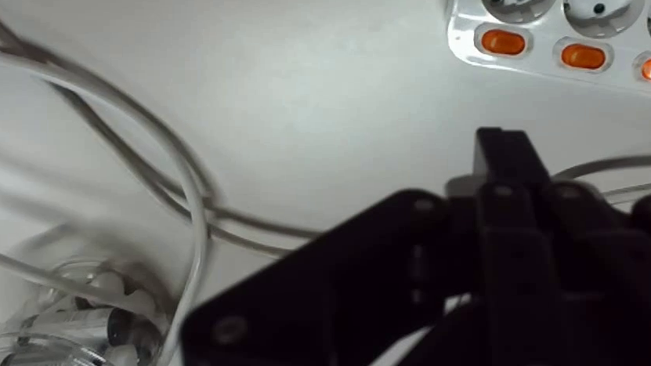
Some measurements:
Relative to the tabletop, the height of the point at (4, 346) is 0.056 metres.
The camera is 0.323 metres above the tabletop.
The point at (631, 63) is 0.043 metres above the tabletop.
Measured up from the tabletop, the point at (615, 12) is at 0.029 metres.
